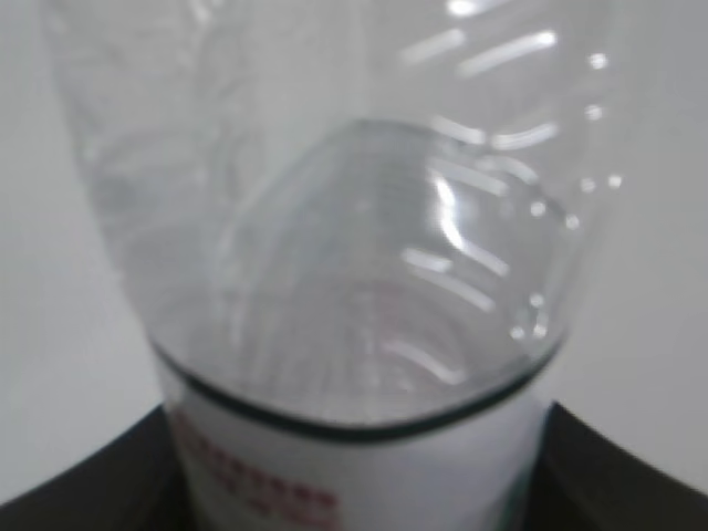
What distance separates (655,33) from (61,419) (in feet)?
1.452

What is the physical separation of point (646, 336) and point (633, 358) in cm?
1.5

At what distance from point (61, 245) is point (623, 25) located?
37.9cm

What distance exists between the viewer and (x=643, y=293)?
1.026 ft

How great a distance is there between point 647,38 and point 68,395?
16.79 inches

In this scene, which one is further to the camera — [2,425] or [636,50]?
[636,50]

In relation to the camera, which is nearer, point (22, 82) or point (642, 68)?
point (22, 82)

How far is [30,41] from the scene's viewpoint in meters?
0.280

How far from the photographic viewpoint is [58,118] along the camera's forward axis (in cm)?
30.4

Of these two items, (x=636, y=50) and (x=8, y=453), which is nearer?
(x=8, y=453)

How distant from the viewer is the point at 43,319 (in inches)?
11.81

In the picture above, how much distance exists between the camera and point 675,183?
12.91 inches

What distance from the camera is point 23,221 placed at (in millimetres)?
282

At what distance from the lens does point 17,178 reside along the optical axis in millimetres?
276

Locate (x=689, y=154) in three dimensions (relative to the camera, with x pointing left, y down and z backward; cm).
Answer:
(-20.4, -5.6, -33.6)

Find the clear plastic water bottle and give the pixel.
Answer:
(333, 254)

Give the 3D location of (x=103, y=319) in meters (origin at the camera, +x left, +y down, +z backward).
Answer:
(0.164, 0.048, -0.354)

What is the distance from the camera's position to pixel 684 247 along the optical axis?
1.033 feet
